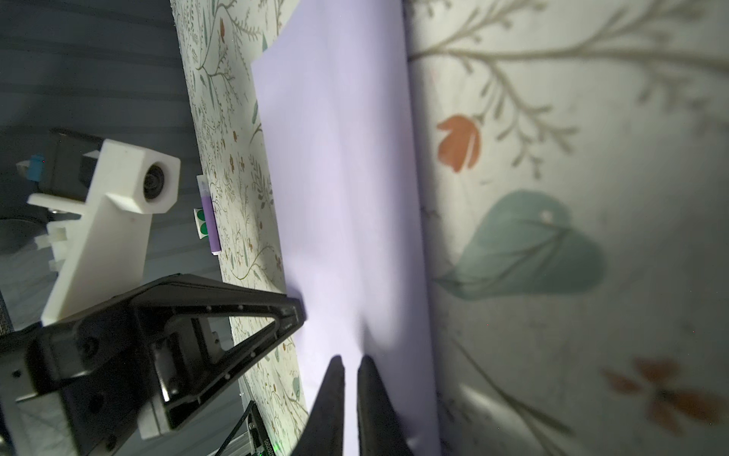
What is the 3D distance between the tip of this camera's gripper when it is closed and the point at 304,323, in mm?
54

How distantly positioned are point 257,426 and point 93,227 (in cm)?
41.6

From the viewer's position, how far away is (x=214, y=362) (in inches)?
5.54

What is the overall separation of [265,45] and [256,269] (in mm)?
179

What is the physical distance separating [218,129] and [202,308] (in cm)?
21.9

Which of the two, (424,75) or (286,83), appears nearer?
(424,75)

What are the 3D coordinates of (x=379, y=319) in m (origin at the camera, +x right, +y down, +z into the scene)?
(0.008, 0.026, 0.074)

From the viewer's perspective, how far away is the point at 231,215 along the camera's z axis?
1.030ft

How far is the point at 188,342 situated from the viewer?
130mm

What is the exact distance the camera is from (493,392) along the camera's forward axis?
0.062 m

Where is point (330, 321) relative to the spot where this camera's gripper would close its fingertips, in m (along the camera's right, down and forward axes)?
(-0.010, -0.011, 0.015)

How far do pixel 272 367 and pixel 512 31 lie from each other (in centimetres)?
30.3

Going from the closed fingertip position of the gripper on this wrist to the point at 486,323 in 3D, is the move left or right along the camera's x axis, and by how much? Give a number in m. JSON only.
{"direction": "right", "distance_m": 0.031}

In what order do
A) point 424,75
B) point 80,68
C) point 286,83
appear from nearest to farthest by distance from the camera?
1. point 424,75
2. point 286,83
3. point 80,68

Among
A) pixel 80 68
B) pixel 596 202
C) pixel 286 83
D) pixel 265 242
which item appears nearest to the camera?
pixel 596 202

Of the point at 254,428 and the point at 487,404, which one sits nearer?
the point at 487,404

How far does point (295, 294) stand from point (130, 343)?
0.074m

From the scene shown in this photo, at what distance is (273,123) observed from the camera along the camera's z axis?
129 mm

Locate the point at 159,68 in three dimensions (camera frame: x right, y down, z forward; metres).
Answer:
(-0.365, -0.273, 0.481)

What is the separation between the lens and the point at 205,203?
1.442 ft

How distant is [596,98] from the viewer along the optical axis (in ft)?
0.129

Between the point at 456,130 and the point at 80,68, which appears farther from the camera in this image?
the point at 80,68

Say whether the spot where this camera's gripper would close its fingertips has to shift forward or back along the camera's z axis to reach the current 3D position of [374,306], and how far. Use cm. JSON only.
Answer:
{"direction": "back", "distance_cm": 2.0}

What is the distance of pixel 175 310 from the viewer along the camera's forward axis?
12.4 centimetres

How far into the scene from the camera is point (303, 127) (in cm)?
10.2

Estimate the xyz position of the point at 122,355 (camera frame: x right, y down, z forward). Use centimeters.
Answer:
(-10.6, 5.6, 11.7)
